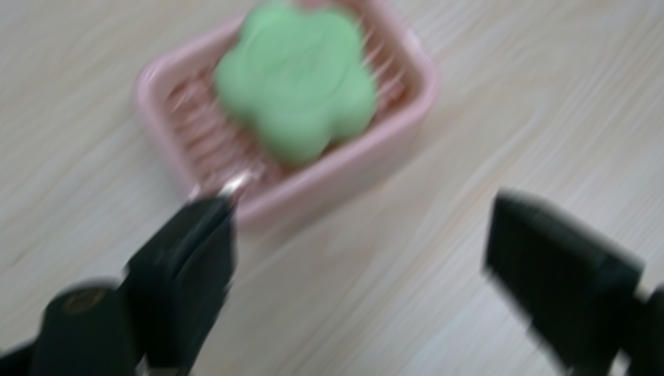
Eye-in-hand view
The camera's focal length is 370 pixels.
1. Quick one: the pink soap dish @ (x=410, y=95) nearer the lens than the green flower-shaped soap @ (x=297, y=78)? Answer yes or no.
no
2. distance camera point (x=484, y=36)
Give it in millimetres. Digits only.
205
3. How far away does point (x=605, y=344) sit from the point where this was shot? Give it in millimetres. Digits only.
68
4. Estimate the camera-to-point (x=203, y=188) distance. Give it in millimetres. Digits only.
147
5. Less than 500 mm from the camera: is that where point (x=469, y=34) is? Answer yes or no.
yes
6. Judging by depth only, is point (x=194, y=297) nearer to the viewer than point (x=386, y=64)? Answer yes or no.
yes
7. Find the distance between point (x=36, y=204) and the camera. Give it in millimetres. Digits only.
172
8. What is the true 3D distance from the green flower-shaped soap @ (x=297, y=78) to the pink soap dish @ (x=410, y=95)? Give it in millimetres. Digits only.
59
